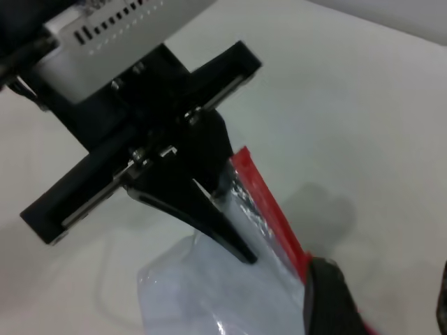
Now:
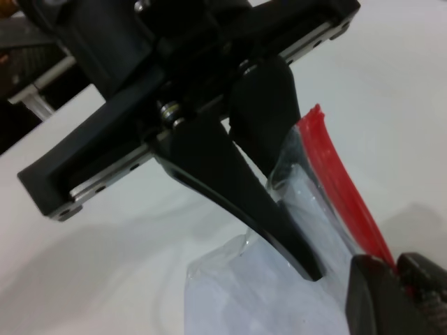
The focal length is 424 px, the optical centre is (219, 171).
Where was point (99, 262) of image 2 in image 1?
[32, 263]
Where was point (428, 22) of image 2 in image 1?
[314, 34]
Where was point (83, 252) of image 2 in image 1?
[14, 255]
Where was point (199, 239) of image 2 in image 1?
[129, 234]
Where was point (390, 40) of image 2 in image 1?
[283, 49]
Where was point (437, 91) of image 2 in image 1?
[321, 97]
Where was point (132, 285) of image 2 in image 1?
[68, 281]
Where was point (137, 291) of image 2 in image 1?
[74, 286]
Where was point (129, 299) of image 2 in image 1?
[67, 293]
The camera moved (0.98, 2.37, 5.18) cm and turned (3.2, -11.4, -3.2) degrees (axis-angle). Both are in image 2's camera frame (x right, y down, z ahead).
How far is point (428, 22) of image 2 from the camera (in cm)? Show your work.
In image 1: (314, 34)
Lens distortion: small
Corrected for the turn = (314, 34) rotated by (-3.2, 11.4, 3.2) degrees = (413, 59)
Parallax in y = 59 - 22 = 37 px
Pixels from centre = 59 - 171 = -112 px
Depth = (focal length · move down - pixels from centre · move ahead) / parallax = (424 · 2.37 - (-112) · 5.18) / 37 = (1004.88 - (-580.16)) / 37 = 1585.04 / 37 = 42.8 cm
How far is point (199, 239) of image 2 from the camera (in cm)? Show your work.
In image 1: (129, 234)
Lens distortion: small
Corrected for the turn = (129, 234) rotated by (-3.2, 11.4, 3.2) degrees = (210, 254)
Parallax in y = 254 - 239 = 15 px
Pixels from centre = 254 - 171 = 83 px
Depth = (focal length · move down - pixels from centre · move ahead) / parallax = (424 · 2.37 - 83 · 5.18) / 15 = (1004.88 - 429.94) / 15 = 574.94 / 15 = 38.3 cm
